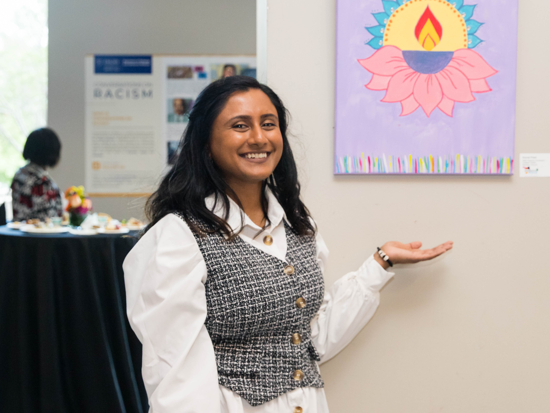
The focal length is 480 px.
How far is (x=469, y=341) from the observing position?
1.54m

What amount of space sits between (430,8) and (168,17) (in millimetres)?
3105

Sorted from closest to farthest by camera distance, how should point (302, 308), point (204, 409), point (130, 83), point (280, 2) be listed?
point (204, 409)
point (302, 308)
point (280, 2)
point (130, 83)

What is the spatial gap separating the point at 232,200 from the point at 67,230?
1.80 meters

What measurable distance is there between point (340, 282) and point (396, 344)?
1.07 ft

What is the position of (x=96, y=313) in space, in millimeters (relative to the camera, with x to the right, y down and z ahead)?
(-865, 516, 2289)

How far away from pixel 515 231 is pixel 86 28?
3802mm

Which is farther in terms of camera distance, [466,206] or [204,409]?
[466,206]

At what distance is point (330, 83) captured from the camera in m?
1.47

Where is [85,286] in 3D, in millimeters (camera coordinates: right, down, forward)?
(-932, 392, 2323)

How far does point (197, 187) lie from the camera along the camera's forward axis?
1120 millimetres

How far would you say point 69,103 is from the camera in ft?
13.4

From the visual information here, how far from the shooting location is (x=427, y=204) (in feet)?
4.95

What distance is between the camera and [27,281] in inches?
92.2

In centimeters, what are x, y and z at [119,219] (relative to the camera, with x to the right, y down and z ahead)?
(-137, 11, 416)

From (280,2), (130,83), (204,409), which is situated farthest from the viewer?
(130,83)

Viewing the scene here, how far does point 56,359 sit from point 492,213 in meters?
2.00

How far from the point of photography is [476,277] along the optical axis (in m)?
1.53

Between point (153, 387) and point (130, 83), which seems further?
point (130, 83)

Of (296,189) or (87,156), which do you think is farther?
(87,156)

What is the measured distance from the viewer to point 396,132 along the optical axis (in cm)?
146

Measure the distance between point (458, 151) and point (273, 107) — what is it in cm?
63

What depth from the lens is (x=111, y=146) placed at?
4.06m
